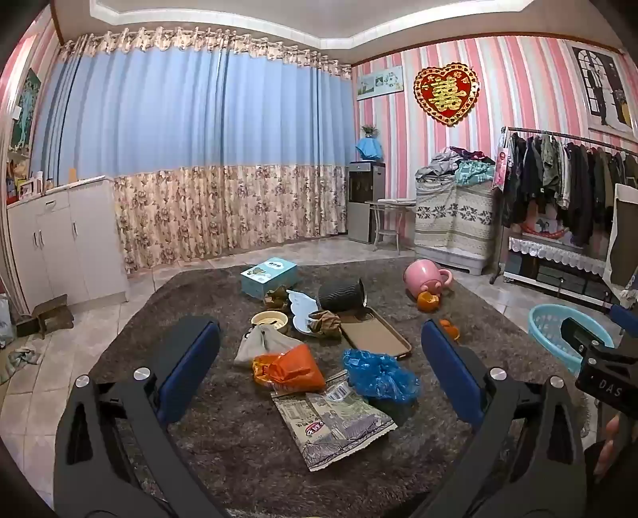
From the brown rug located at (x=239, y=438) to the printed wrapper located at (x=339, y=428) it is 0.103 m.
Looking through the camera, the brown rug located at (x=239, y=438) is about 0.189 m away.
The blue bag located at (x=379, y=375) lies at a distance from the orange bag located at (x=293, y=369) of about 0.096 m.
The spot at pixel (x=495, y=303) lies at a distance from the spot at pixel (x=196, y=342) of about 1.852 m.
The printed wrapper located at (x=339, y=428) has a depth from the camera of 0.184 m.
